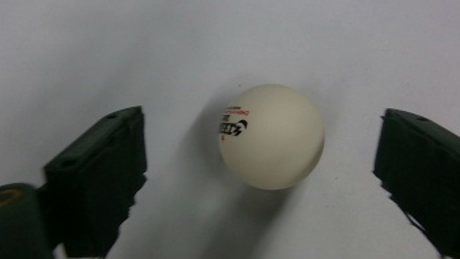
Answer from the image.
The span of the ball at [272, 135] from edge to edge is 4 centimeters.
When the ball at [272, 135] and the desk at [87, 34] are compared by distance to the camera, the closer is the ball.
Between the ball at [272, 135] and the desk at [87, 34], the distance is 10 centimeters.
